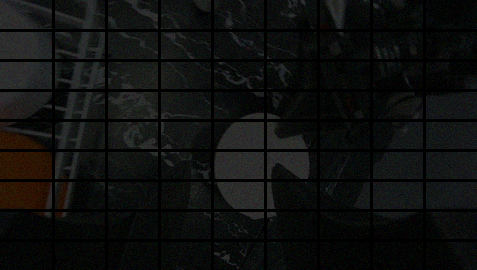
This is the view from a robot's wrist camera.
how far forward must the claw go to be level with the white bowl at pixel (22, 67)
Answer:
0.07 m
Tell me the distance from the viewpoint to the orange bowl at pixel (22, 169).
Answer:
0.18 m
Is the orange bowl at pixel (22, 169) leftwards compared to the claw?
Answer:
Yes
